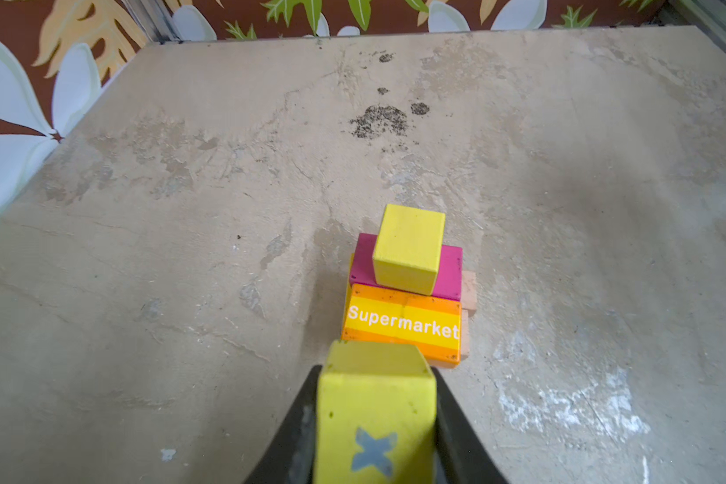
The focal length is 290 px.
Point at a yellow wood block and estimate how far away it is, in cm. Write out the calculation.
Pixel: (391, 316)
Opposite edges: (344, 315), (460, 336)
Size in the image = sqrt((460 - 344)**2 + (336 - 315)**2) = 118 px
True size ~ 5.8 cm
Depth = focal length * true size / size in the image = 290 * 5.8 / 118 = 14.3 cm
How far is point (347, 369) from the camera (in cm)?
7.5
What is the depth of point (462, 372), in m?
0.17
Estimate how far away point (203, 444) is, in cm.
16.3
